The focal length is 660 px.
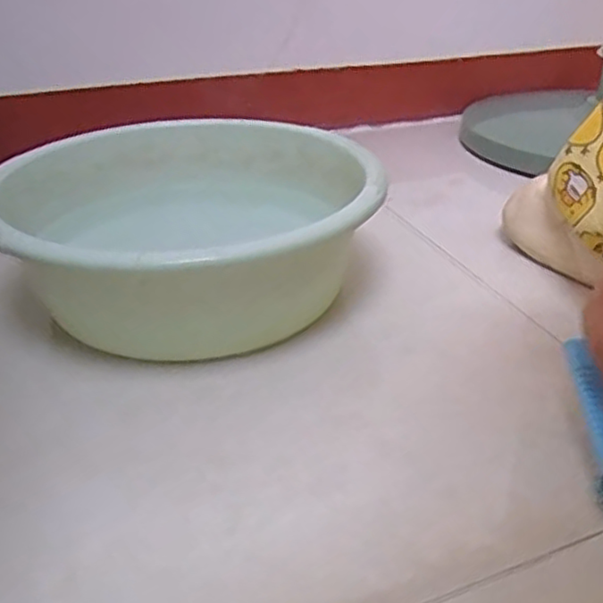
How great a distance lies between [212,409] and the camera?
1.598 feet

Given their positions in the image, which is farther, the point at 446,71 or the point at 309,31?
the point at 446,71

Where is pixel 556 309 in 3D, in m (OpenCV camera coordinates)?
(0.234, 0.007, 0.596)

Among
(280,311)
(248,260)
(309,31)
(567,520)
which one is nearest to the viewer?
(567,520)

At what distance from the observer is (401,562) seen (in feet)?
1.202

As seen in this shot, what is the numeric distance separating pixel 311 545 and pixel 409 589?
61 mm

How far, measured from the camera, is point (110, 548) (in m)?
0.381

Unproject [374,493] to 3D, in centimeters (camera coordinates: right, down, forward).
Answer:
(4.6, 12.1, 41.2)

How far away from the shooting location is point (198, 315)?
49.5cm

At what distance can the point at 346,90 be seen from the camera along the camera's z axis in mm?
1030

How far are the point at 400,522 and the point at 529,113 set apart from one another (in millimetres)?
798

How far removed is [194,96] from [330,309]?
0.503m

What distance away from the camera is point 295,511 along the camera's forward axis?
39.8 cm

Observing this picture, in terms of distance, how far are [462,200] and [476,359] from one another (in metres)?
0.343

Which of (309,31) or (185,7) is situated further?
(185,7)

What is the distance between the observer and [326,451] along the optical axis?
0.442m

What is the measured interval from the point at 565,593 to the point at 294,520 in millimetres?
155

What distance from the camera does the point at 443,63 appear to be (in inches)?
42.59

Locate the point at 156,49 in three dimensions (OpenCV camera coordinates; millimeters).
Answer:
(-235, -410, 1100)

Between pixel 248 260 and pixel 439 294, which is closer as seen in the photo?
pixel 248 260

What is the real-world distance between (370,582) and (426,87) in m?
0.890

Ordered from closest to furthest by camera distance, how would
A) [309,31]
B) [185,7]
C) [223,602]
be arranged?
[223,602]
[309,31]
[185,7]

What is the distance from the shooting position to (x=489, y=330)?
559mm
